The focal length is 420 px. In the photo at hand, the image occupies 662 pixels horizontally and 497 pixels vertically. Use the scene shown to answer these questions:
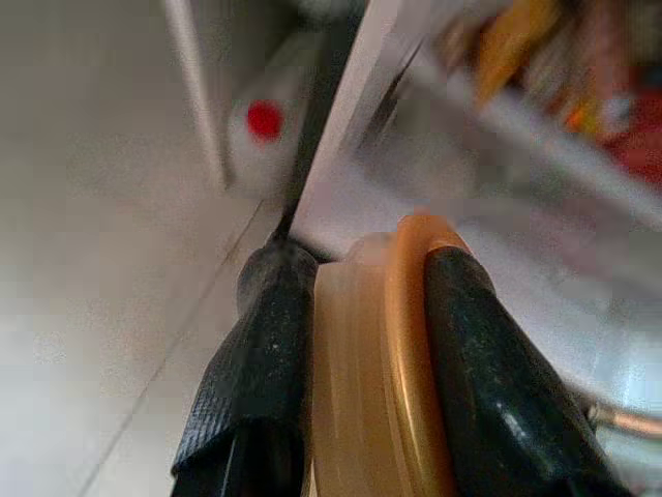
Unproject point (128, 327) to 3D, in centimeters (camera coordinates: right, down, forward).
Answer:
(-32.1, 12.5, 65.4)

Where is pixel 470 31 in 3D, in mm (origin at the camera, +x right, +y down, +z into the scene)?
(115, -185, 360)

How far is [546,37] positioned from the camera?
1.155ft

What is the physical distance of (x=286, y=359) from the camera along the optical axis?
6.2 cm

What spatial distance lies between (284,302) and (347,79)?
0.211 metres

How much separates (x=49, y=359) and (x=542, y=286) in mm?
773

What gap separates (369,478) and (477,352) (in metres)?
0.027

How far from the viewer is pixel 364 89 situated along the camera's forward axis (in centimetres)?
26.6

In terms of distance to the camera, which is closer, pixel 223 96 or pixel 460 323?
pixel 460 323

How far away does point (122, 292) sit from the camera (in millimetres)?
663

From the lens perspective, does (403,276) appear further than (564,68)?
No

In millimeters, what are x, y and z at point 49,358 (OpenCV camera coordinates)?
(-425, 166, 623)

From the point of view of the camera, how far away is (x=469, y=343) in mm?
62

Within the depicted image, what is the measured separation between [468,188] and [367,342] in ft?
1.768

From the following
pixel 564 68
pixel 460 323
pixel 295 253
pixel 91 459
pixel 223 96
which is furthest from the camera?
pixel 91 459

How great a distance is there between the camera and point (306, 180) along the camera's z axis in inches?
17.95

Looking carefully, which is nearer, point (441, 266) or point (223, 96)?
point (441, 266)

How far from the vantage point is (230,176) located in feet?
2.246

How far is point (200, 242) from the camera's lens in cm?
70.2

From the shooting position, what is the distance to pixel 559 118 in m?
0.406

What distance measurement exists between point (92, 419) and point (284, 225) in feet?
1.331

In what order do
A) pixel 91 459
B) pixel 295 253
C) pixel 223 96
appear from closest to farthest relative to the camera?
pixel 295 253
pixel 223 96
pixel 91 459

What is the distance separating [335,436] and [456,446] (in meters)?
0.020
